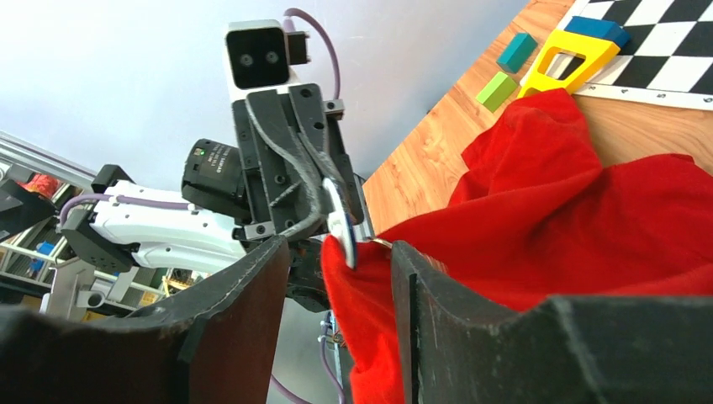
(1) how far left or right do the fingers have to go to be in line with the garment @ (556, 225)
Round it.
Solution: right: 19 cm
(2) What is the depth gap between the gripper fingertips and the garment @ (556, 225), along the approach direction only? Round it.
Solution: approximately 11 cm
